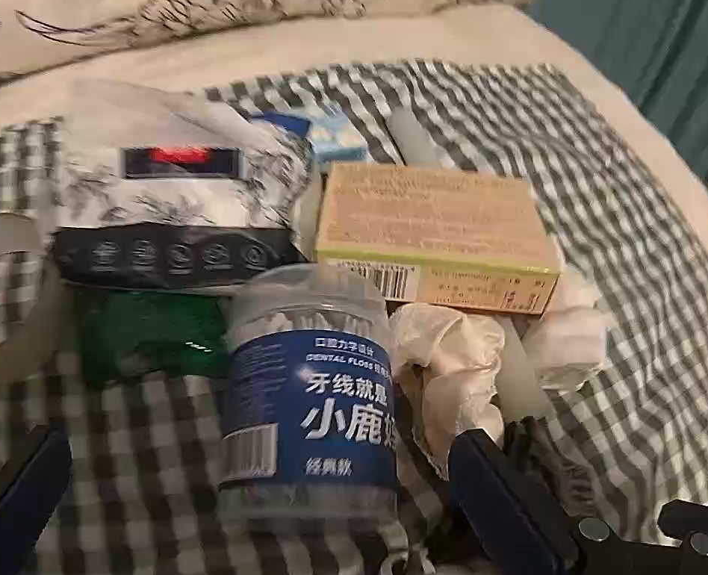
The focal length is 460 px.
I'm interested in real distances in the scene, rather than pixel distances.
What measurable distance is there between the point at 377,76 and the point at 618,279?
220mm

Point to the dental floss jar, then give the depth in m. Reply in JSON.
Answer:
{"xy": [310, 393], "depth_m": 0.134}

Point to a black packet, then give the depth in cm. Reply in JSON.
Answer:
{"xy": [175, 256], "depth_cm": 17.8}

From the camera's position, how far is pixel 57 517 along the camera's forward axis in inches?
5.31

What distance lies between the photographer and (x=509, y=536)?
0.266 feet

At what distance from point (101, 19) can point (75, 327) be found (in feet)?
0.831

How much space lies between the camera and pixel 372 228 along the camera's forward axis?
19.2cm

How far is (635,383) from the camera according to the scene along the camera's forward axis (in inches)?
9.19

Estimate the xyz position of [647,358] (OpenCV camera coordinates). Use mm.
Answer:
(189, 42, 247)

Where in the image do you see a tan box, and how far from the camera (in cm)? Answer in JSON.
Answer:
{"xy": [433, 229], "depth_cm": 19.3}

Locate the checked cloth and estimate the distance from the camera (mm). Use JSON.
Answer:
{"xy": [142, 573], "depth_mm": 131}

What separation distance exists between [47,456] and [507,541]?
0.326 ft

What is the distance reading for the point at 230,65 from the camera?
322 mm

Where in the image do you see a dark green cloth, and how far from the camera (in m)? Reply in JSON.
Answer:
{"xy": [150, 331], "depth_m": 0.176}

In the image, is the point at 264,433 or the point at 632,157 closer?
the point at 264,433

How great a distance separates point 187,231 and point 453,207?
0.385 ft

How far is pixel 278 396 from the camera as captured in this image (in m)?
0.134

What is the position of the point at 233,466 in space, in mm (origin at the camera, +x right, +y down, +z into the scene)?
(-35, 55, 129)

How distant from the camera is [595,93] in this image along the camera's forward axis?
42.9cm

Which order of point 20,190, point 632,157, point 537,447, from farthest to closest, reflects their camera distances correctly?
point 632,157, point 20,190, point 537,447

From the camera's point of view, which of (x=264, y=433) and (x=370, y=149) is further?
(x=370, y=149)

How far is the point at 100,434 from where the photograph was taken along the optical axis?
6.33 inches
